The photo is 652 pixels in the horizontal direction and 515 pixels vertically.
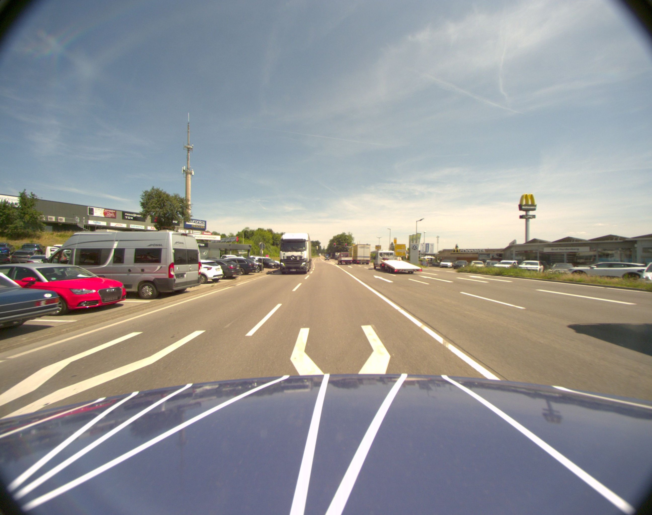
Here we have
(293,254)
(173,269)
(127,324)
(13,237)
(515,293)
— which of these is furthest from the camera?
(13,237)

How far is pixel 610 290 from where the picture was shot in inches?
398

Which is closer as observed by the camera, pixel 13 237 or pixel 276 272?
pixel 276 272

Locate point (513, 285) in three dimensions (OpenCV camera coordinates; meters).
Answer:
(9.89, 1.34, 12.14)

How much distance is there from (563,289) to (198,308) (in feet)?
51.3

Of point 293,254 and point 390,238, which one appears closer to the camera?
point 293,254

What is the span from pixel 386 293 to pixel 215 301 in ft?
22.7

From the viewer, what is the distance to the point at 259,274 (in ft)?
68.8

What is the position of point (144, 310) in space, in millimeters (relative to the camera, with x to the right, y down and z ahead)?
(-5791, 1587, 7239)

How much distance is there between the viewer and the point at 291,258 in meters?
20.6

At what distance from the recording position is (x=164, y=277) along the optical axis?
8719mm

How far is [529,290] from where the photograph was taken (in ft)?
34.4

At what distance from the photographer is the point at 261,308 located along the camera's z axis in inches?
301

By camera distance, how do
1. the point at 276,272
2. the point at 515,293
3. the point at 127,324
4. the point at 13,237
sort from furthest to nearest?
the point at 13,237 → the point at 276,272 → the point at 515,293 → the point at 127,324

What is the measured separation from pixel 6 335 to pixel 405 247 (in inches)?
1892

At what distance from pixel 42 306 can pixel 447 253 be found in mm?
58733

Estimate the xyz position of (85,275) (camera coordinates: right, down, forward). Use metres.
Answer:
(-8.10, 0.53, 7.67)

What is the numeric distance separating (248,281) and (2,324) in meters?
11.6

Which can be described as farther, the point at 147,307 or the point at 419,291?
the point at 419,291

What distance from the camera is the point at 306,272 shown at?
2155 centimetres

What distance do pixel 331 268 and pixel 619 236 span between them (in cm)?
3026

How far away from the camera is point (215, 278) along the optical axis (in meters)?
14.1

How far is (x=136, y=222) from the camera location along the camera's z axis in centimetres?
6248
